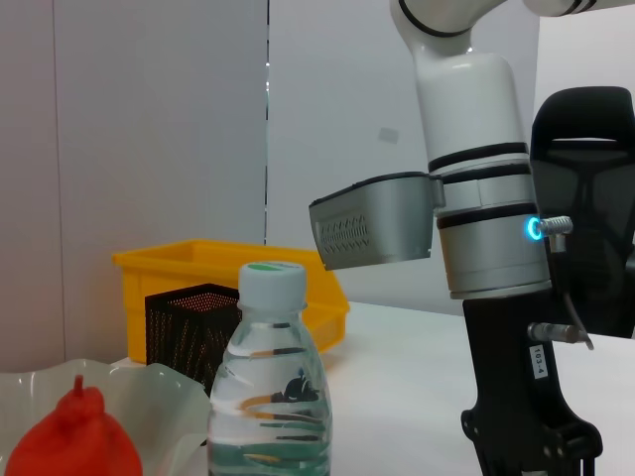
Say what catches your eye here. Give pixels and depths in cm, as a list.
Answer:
- bottle [271, 397]: 26.5 cm
- pen holder [193, 327]: 46.7 cm

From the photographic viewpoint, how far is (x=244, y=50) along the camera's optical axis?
0.90m

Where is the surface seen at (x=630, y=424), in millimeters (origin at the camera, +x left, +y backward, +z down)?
(-278, -529, 161)

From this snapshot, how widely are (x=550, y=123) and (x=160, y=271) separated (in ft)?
6.52

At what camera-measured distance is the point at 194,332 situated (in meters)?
0.47

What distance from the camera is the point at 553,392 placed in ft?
1.11

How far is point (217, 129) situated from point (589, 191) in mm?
1753

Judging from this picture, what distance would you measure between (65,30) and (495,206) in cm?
48.7

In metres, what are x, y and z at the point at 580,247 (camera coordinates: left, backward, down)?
(-0.972, -2.192, 0.026)

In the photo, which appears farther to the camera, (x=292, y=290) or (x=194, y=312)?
(x=194, y=312)

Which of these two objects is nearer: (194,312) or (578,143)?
(194,312)

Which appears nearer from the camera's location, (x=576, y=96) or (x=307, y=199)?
(x=307, y=199)

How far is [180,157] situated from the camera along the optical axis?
785 millimetres

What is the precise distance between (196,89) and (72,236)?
10.83 inches

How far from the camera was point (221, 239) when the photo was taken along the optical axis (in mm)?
882

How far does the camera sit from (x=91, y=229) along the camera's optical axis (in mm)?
663

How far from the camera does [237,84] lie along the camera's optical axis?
2.911 ft

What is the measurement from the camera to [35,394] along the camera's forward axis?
1.576 feet
